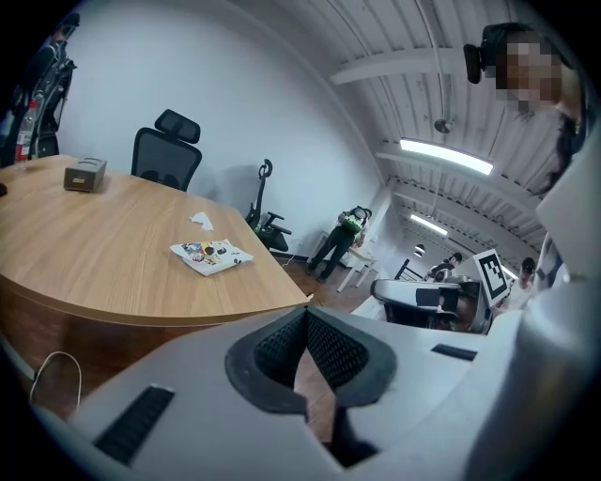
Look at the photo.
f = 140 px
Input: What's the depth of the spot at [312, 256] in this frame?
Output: 2.93 metres
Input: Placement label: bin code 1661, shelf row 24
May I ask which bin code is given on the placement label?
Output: The bin code on the label is 1661.
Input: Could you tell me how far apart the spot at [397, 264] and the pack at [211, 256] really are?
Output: 5.68 metres
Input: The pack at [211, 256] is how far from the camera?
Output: 0.29 metres
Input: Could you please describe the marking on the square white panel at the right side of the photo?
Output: It has a blocky black-and-white pattern, like a printed square marker.
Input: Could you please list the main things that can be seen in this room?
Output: There is a wooden table with a box, a bottle, a white patterned packet and a small white piece on it, along with office chairs, several people, ceiling lights and a gripper.
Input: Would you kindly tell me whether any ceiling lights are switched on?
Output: Yes, they are on.
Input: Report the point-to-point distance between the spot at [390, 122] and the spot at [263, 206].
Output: 2.59 metres
